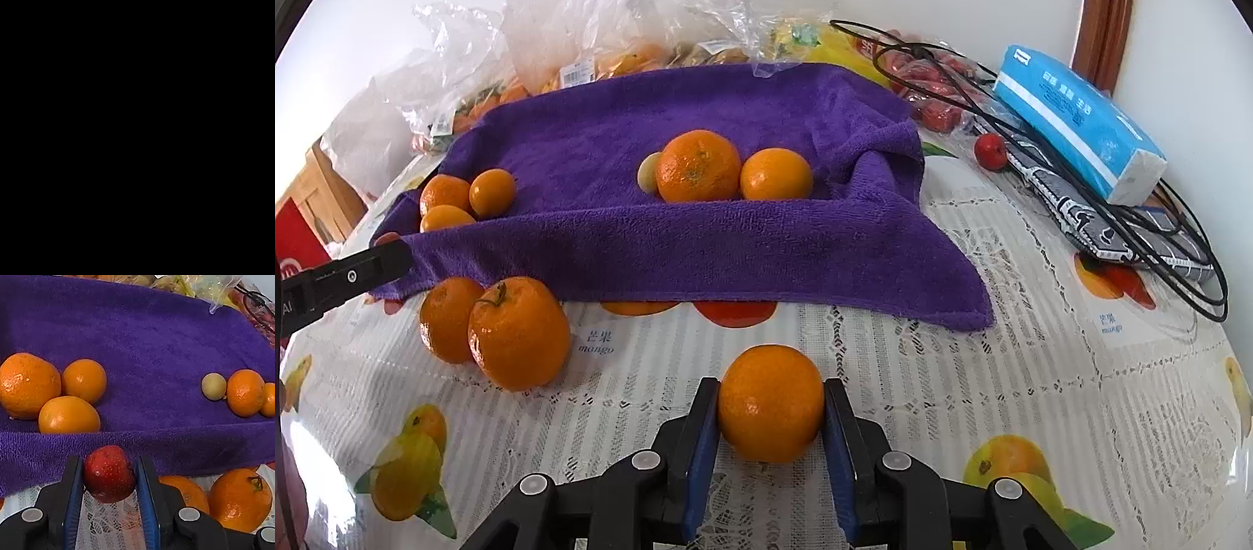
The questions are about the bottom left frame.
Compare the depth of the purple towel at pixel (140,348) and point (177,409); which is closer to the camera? I'd say point (177,409).
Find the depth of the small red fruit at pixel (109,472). Estimated at 106 millimeters.
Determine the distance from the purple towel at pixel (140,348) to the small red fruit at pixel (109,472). About 186 millimeters apart.
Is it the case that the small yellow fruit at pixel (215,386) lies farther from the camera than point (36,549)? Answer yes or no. yes
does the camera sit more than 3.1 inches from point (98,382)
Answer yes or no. yes
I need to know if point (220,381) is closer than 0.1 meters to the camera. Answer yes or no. no
